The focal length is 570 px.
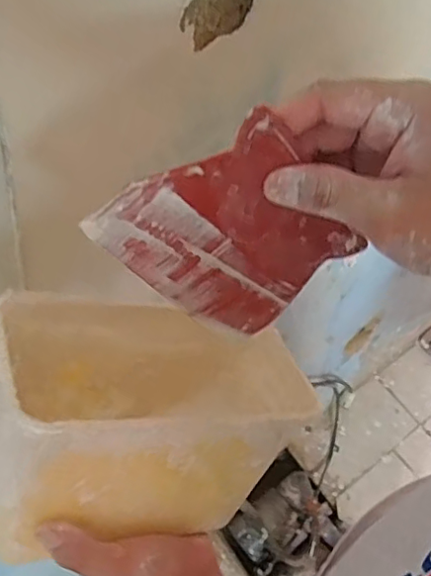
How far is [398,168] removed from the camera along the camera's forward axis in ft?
0.846

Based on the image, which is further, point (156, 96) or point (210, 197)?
point (156, 96)

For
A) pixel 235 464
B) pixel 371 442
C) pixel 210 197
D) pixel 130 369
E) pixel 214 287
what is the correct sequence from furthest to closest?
pixel 371 442 > pixel 130 369 > pixel 235 464 > pixel 214 287 > pixel 210 197

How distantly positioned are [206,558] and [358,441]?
1.176 metres

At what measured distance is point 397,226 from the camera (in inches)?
9.88

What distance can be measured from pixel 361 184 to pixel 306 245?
0.058 m

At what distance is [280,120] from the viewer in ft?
0.861

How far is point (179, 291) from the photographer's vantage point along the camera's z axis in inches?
12.61

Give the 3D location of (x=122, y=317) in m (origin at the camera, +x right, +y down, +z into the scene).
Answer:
(-0.064, 0.021, 0.399)

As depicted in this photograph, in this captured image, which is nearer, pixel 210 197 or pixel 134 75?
pixel 210 197

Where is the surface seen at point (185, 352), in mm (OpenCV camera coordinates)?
(-22, 49, 430)

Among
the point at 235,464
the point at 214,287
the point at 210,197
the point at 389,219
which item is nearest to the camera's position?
the point at 389,219

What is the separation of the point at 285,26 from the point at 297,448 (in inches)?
47.53

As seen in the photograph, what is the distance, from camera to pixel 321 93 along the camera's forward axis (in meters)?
0.256

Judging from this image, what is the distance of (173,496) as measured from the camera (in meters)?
0.375

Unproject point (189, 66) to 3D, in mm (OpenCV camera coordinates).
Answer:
(-18, -159, 423)

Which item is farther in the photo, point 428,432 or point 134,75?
point 428,432

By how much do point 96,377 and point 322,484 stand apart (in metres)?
1.178

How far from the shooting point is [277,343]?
1.344 ft

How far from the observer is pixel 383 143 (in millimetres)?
264

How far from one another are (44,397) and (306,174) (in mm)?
235

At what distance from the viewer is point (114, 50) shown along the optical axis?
1.252ft

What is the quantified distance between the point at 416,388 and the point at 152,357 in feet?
4.263
